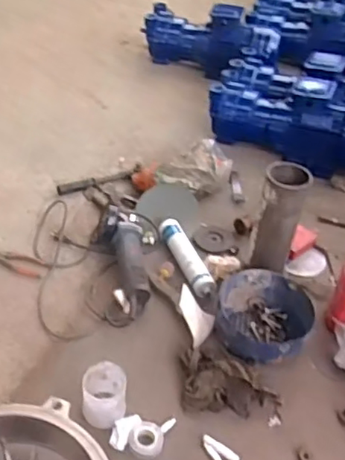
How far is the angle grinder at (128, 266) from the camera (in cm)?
134.2
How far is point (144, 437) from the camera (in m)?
1.044
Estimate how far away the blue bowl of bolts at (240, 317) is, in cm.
120.5
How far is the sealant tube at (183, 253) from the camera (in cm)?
138.6
